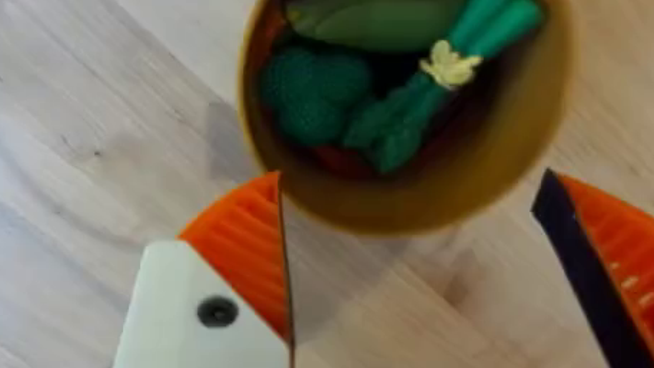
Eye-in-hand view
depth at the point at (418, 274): 34.9 cm
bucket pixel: (405, 80)
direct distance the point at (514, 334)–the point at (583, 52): 18.9 cm
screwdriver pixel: not in the image
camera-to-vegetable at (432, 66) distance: 26.2 cm
